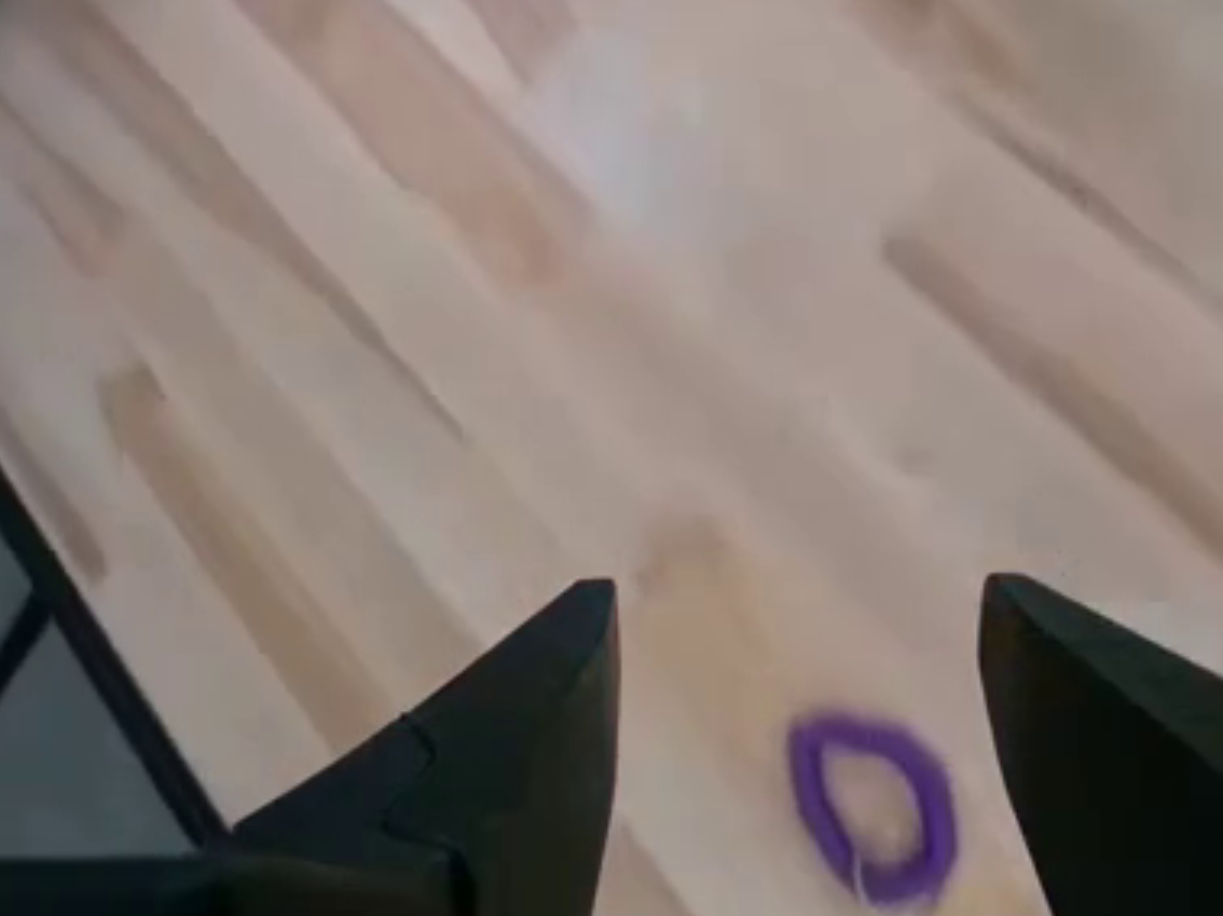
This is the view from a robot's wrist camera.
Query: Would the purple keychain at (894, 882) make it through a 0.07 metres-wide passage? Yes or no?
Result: Yes.
